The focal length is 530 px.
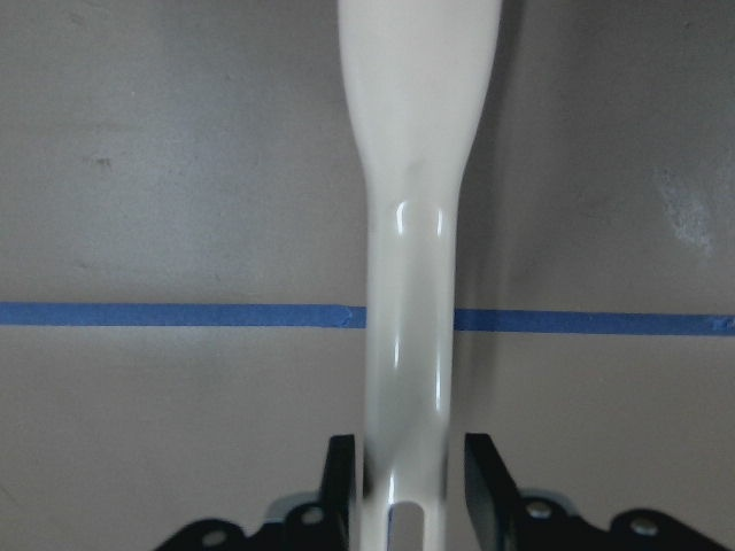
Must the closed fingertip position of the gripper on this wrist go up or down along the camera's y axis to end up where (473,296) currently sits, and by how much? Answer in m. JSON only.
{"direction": "up", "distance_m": 0.049}

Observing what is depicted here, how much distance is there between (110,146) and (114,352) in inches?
3.27

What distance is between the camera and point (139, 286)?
20.3cm

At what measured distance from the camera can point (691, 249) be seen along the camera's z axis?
20.8cm

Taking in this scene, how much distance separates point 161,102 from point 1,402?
0.478 ft

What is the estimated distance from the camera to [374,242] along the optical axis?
0.146 m

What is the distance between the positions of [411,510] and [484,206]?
0.107 m

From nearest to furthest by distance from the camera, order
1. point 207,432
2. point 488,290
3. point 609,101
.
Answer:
point 609,101
point 488,290
point 207,432

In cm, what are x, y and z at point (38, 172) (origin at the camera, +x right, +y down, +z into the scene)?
(-11.5, -3.6, 18.5)

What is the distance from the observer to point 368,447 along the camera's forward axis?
14.7cm

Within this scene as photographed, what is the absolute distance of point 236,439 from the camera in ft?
0.768

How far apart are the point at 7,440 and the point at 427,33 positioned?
0.237 m

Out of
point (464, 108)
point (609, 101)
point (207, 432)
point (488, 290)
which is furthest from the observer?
point (207, 432)

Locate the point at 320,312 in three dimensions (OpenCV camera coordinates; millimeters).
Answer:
(-19, 15, 211)

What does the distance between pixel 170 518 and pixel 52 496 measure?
54 mm

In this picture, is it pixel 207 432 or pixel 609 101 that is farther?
pixel 207 432

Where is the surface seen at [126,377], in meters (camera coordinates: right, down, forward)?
(-0.100, 0.042, 0.219)

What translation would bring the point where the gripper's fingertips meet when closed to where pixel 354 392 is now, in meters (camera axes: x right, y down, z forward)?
(-0.018, -0.008, 0.067)

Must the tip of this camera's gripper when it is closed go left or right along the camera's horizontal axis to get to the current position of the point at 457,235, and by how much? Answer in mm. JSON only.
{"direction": "right", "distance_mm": 21}

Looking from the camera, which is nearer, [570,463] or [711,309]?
[711,309]

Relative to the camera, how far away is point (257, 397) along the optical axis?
0.226 meters

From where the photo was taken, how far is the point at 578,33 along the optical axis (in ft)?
0.572

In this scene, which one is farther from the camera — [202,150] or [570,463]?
[570,463]

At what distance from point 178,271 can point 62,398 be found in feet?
0.262

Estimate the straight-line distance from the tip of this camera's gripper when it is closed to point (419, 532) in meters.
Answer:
0.023

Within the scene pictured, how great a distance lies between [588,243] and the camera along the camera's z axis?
0.671 ft

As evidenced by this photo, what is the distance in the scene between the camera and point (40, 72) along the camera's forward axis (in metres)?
0.172
